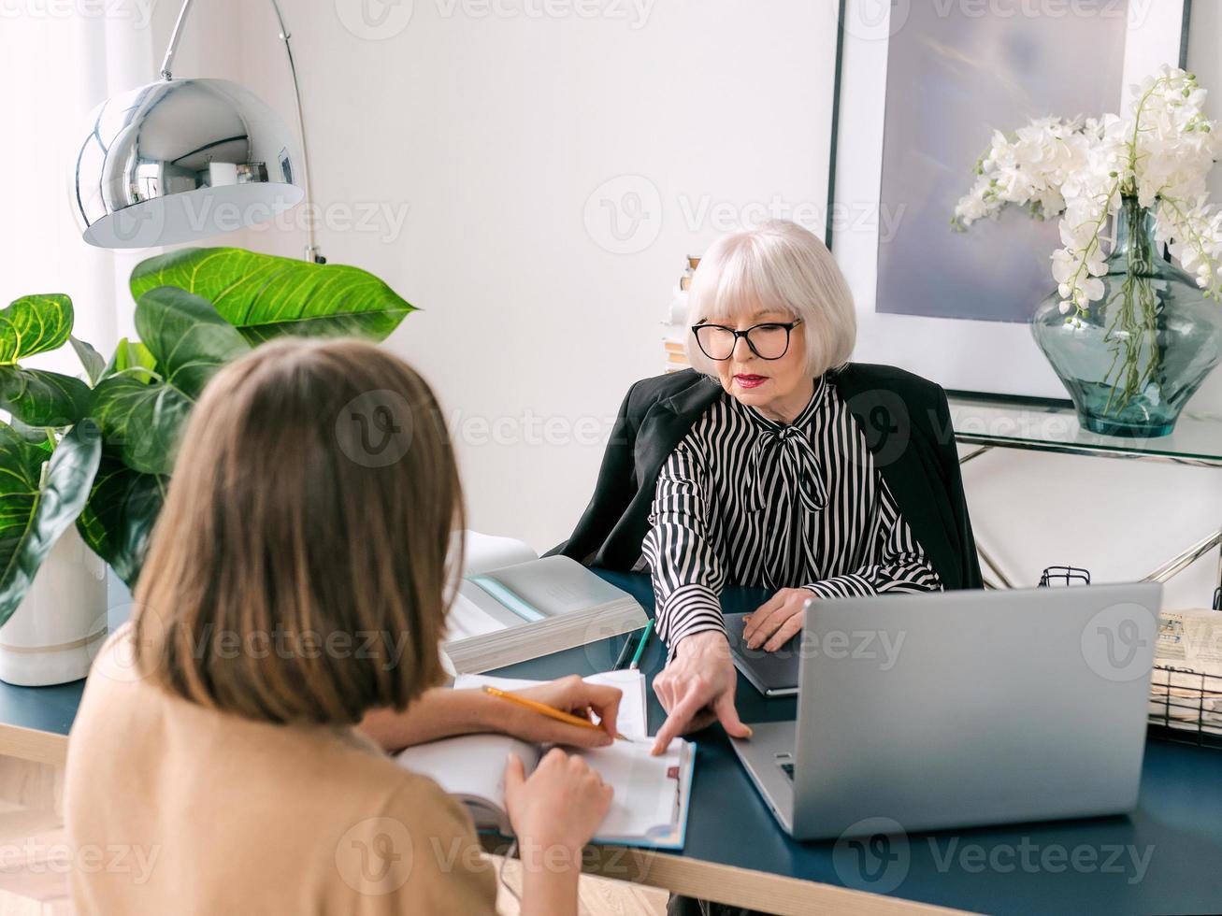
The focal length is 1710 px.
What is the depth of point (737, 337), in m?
2.381
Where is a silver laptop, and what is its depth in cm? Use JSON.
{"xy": [960, 711], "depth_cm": 166.5}
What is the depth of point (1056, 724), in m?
1.687
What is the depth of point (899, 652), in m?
1.643
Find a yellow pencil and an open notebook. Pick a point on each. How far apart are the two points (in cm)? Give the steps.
Yellow pencil: at (548, 709), depth ≈ 179.6 cm
Open notebook: at (616, 764), depth ≈ 179.0 cm
Offset in the image plane ≈ 9.1 cm
Depth offset = 179.6 - 179.0 = 0.6 cm
Straight-line distance = √(offset in the image plane² + depth offset²) = √(9.1² + 0.6²) = 9.1 cm
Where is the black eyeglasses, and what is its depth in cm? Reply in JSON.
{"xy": [754, 337], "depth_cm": 238.3}
